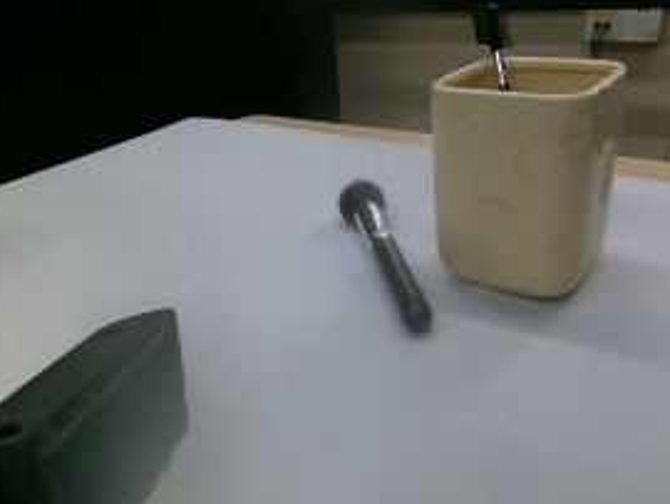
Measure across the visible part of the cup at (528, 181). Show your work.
Physical size ~ 13.4 cm
Edge pixels: (528, 58), (528, 296)
Size in the image = 296 - 58 = 238 px
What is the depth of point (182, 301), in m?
0.32
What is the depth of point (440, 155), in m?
0.27
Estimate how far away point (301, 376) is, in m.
0.26
